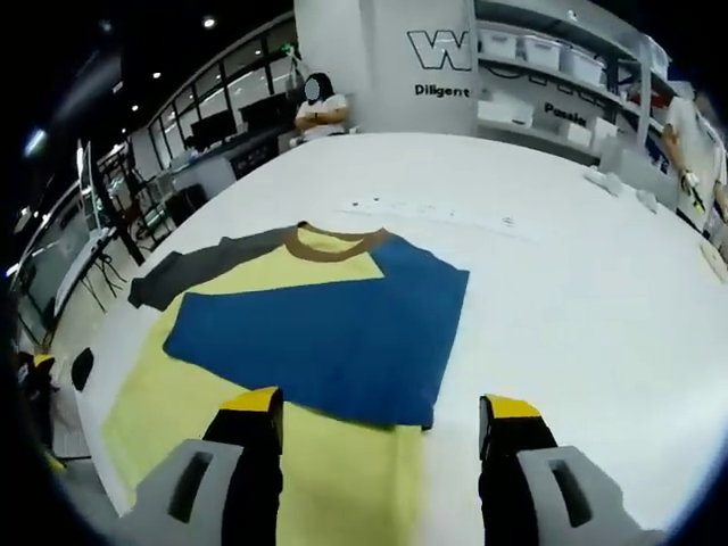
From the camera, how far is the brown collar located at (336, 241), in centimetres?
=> 28.2 centimetres
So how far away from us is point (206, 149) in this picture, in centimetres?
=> 178.7 centimetres
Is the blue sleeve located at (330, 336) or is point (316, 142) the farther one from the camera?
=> Point (316, 142)
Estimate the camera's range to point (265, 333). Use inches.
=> 7.8 inches
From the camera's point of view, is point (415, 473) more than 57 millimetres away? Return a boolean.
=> True
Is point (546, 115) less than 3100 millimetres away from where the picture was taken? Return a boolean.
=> True
